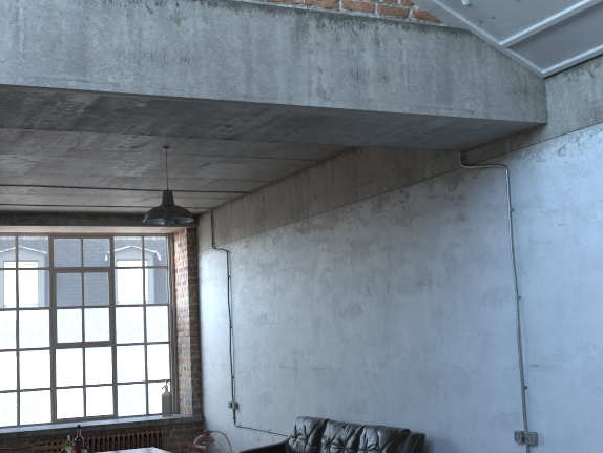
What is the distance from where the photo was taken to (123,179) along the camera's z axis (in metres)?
11.2

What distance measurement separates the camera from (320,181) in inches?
415

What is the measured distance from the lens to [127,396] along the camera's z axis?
1455 cm

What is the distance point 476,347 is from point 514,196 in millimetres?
1356

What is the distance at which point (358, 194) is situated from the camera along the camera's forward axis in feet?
31.9

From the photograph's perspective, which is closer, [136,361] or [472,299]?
[472,299]

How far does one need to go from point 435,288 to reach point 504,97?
217 centimetres

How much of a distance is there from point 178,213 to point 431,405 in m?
3.06

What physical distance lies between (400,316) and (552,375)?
7.27 ft

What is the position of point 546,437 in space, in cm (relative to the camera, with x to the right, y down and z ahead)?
(185, 160, 699)

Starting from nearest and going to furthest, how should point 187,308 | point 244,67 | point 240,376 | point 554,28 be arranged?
point 244,67, point 554,28, point 240,376, point 187,308

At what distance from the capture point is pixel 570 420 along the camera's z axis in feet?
22.2

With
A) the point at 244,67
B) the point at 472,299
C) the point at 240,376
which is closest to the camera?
the point at 244,67

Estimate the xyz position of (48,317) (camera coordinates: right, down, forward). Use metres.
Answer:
(-3.82, 1.38, 14.20)

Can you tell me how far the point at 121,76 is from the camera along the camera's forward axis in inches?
222

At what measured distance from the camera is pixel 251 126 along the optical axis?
6.68m

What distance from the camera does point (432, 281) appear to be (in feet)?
27.7

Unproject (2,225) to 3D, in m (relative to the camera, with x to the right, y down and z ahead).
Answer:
(-4.21, -0.01, 13.26)

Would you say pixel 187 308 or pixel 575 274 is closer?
pixel 575 274

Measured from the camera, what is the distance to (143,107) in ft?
19.7

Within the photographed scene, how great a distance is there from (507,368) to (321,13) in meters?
3.20

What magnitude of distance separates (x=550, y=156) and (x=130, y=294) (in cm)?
918

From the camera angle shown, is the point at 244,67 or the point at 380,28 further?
the point at 380,28
